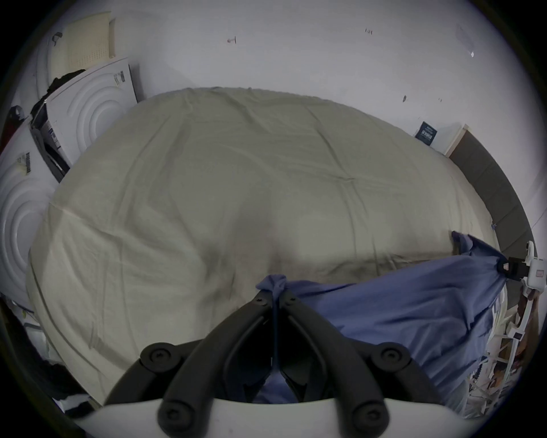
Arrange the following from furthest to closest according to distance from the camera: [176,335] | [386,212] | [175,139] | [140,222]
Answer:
[175,139] → [386,212] → [140,222] → [176,335]

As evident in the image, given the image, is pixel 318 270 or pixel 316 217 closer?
pixel 318 270

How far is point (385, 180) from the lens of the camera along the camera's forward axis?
29.9 centimetres

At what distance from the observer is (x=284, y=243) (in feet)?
0.646

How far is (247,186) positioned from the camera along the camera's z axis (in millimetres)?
238

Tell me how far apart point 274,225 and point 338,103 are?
2.877 feet

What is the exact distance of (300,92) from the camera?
673 millimetres

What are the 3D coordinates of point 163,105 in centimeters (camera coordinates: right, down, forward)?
(-44.2, -45.9, 44.1)

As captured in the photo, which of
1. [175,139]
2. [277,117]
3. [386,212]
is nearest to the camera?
[386,212]

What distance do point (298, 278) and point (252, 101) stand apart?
56.2 cm

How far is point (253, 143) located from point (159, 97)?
736mm

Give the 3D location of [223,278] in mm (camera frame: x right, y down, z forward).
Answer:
(-55, 65, 167)

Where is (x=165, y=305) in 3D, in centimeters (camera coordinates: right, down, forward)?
(-12.2, 9.7, 14.0)

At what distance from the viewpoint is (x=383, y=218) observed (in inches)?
9.38

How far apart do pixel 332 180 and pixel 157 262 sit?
293mm

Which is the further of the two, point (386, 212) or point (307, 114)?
point (307, 114)

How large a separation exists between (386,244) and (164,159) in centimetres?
42.1

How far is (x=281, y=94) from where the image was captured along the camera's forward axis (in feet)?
1.883

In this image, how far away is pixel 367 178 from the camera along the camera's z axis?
0.288m

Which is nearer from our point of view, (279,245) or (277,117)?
(279,245)

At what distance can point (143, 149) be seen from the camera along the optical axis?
271 millimetres

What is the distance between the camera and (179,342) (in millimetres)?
122

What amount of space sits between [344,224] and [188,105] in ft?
1.995
